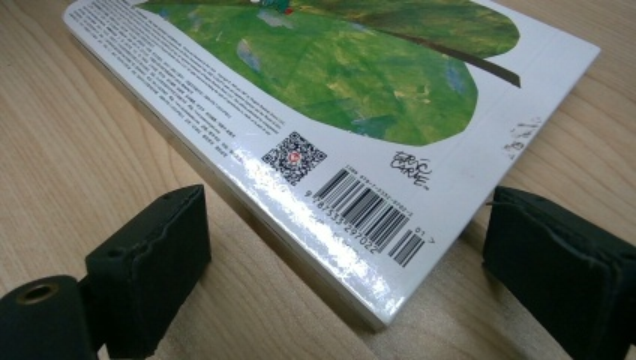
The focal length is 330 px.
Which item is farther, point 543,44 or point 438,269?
point 543,44

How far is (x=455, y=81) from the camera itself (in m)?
0.112

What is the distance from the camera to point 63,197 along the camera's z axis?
4.32 inches

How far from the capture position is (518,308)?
9.2 centimetres

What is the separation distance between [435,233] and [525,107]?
56 millimetres

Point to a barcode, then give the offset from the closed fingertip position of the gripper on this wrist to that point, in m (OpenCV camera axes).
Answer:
(371, 215), offset (0.006, 0.003, -0.021)

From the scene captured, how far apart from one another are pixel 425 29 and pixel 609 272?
102mm

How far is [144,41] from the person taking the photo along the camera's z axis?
0.130m

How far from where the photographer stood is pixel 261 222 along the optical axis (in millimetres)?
104

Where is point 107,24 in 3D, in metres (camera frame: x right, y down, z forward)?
(-0.088, -0.066, 0.136)

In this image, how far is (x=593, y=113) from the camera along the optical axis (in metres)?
0.124

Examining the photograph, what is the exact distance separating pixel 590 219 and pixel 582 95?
0.183ft

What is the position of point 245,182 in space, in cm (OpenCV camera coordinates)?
(-2.2, 0.1, 9.8)

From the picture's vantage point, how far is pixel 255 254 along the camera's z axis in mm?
99

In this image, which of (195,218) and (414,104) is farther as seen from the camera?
(414,104)

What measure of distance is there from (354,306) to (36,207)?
109 mm

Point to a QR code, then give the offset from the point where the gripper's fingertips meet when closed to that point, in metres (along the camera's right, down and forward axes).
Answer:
(294, 156), offset (-0.016, -0.014, -0.011)

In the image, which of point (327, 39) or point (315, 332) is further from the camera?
point (327, 39)

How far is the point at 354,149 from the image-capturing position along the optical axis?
0.332 feet
